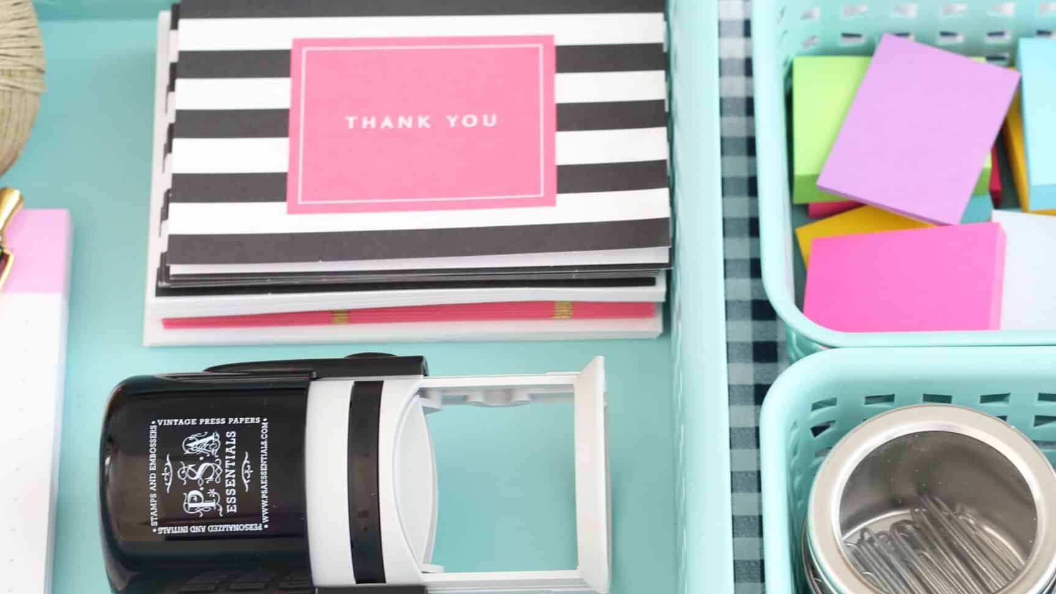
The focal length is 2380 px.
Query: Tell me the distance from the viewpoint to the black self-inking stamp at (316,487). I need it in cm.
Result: 53.8 centimetres
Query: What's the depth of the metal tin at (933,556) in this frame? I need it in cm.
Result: 55.6 centimetres
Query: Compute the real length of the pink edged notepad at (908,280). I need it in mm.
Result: 49 millimetres
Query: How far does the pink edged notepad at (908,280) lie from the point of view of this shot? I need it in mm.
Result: 591 millimetres
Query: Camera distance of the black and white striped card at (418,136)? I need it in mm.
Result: 599 millimetres
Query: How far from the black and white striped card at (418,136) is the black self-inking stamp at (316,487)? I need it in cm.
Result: 10.8 centimetres
